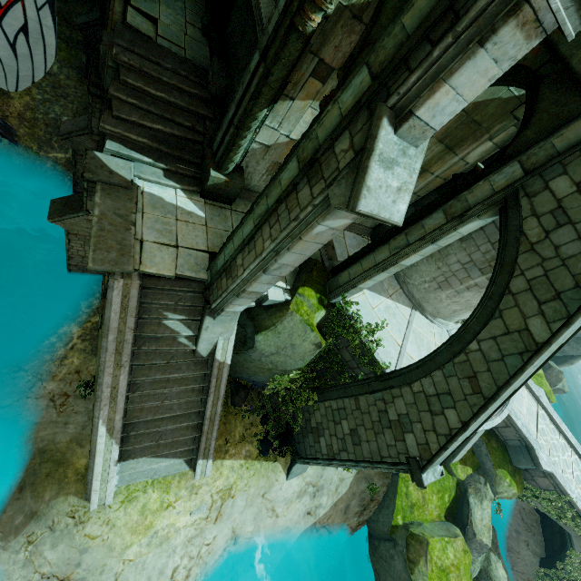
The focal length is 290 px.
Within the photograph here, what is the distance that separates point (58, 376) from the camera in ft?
29.1

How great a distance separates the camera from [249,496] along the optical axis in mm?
9852

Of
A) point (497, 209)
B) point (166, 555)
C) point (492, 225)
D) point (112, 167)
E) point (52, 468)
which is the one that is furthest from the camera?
point (492, 225)

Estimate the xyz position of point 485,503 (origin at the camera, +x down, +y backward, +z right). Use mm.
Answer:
(9561, -13047, 8745)

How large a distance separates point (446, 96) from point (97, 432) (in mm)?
9035

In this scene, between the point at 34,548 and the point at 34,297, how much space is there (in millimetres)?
7024

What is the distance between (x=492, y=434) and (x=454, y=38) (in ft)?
54.4

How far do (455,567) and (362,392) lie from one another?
8667 millimetres

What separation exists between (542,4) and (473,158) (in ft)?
28.2

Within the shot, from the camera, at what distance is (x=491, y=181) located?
5809 mm

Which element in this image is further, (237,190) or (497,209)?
(237,190)

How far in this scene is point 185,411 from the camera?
8.09 m

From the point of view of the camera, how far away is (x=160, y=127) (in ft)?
25.5

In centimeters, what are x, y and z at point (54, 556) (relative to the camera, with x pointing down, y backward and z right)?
(639, -699, -569)

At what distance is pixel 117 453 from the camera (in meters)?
7.22

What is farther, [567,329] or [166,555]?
[166,555]

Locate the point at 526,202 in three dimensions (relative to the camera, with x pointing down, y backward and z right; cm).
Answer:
(-161, -535, 434)

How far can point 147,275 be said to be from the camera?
7090 mm

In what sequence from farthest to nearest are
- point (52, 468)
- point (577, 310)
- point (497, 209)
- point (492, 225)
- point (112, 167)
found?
point (492, 225), point (52, 468), point (112, 167), point (497, 209), point (577, 310)

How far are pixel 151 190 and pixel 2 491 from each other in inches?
351

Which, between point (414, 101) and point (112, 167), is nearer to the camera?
point (414, 101)

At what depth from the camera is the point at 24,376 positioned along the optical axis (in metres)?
8.70

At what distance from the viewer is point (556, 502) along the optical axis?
13547 mm
